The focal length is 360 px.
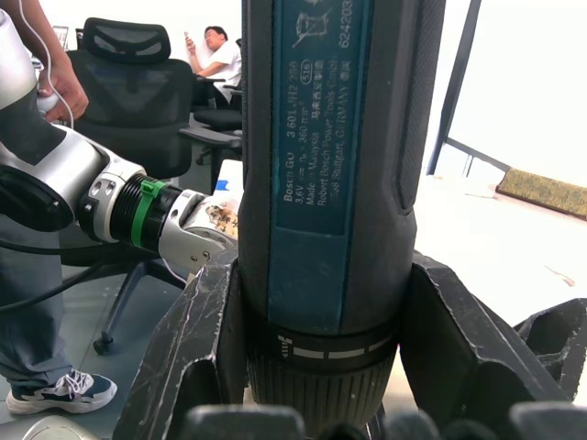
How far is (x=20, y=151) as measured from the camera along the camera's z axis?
236mm

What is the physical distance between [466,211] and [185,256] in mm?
455

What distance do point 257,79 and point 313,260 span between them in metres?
0.033

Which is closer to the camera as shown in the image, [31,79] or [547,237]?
[31,79]

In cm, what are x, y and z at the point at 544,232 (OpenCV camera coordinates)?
(35.6, 1.4, 51.6)

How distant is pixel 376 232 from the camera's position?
64 millimetres

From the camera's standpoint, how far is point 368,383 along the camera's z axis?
8.0 centimetres

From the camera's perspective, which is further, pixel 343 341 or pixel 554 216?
pixel 554 216

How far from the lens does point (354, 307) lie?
0.069 metres

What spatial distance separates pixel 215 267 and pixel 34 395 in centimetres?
115.4

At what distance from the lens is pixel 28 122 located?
23.3cm

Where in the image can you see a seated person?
(216, 54)

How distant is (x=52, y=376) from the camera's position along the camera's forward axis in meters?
0.903

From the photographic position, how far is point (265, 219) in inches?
2.60

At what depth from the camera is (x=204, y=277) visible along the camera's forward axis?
0.075 m

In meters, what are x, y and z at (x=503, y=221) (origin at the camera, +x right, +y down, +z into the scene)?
(0.309, -0.001, 0.536)

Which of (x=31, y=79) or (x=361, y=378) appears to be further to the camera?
(x=31, y=79)

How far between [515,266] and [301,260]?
16.97 inches
